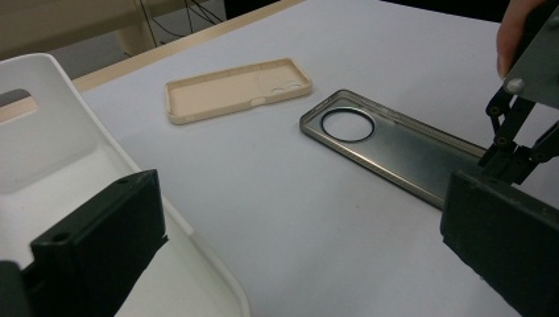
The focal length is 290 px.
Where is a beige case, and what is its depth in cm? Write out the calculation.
Pixel: (206, 95)
Opposite edges: (167, 105), (305, 75)
Size in pixels = √((305 - 167)² + (105 - 75)²) = 141 px
Actual size ≈ 17.0 cm
Distance from the camera = focal length × actual size / size in pixels = 290 × 17.0 / 141 = 35.0 cm
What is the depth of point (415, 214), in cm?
21.6
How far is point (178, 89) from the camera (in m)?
0.36
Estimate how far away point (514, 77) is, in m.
0.17
